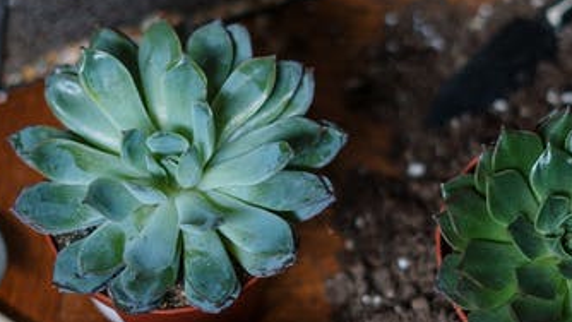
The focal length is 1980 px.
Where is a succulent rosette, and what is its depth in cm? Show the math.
Pixel: (177, 165)
Endpoints: (16, 213), (331, 124)
Apparent span = √((331 - 16)² + (213 - 124)²) = 327 px
Actual span ≈ 9.7 cm
Depth = focal length × actual span / apparent span = 1980 × 9.7 / 327 = 58.7 cm
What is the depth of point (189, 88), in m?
0.577
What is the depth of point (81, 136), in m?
0.595
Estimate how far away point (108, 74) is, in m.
0.578
